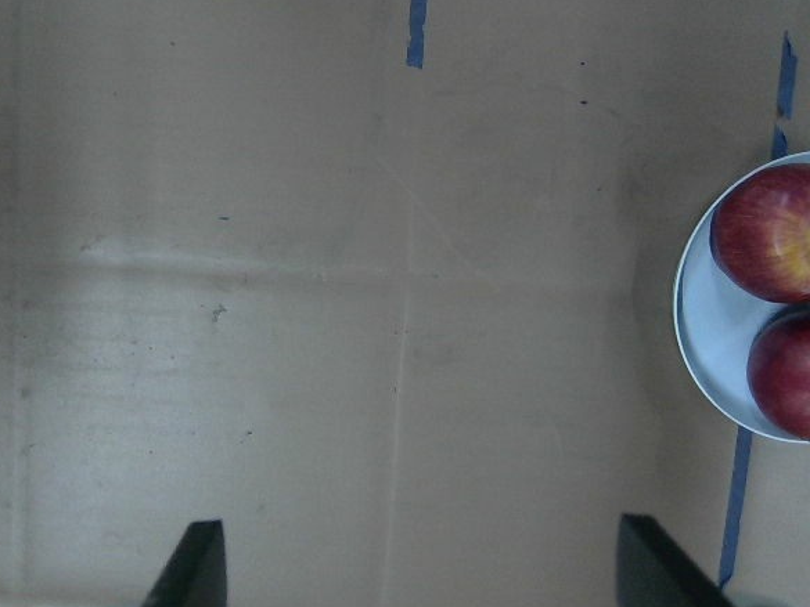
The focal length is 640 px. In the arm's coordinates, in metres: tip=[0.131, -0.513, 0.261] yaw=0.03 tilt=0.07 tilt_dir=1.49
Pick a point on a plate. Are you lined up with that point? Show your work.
Plate: pixel (719, 318)
Going straight down, the gripper lands at: (389, 380)
Gap right in the image ≈ 0.207 m
Gap up in the image ≈ 0.037 m
Image right, in the arm's axes = (cos(yaw), sin(yaw)) = (cos(0.03), sin(0.03)) = (1.000, 0.030)
Image up, in the arm's axes = (-sin(yaw), cos(yaw)) = (-0.030, 1.000)
Move = gap right × image right + gap up × image up = 0.207 × (1.000, 0.030) + 0.037 × (-0.030, 1.000) = (0.206, 0.043) m
Goal = tip + move = (0.131, -0.513) + (0.206, 0.043) = (0.337, -0.470) m
Distance to move = √(0.206² + 0.043²) = 0.210 m
Lined up (within 0.02 m)? 0.210 ≥ 0.02, so no
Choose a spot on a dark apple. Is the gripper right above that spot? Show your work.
Dark apple: pixel (762, 219)
Going straight down, the gripper lands at: (389, 380)
Gap right in the image ≈ 0.198 m
Gap up in the image ≈ 0.093 m
Image right, in the arm's axes = (cos(yaw), sin(yaw)) = (cos(0.03), sin(0.03)) = (1.000, 0.030)
Image up, in the arm's axes = (-sin(yaw), cos(yaw)) = (-0.030, 1.000)
Move = gap right × image right + gap up × image up = 0.198 × (1.000, 0.030) + 0.093 × (-0.030, 1.000) = (0.195, 0.099) m
Goal = tip + move = (0.131, -0.513) + (0.195, 0.099) = (0.326, -0.414) m
Distance to move = √(0.195² + 0.099²) = 0.219 m
Lined up (within 0.02 m)? 0.219 ≥ 0.02, so no
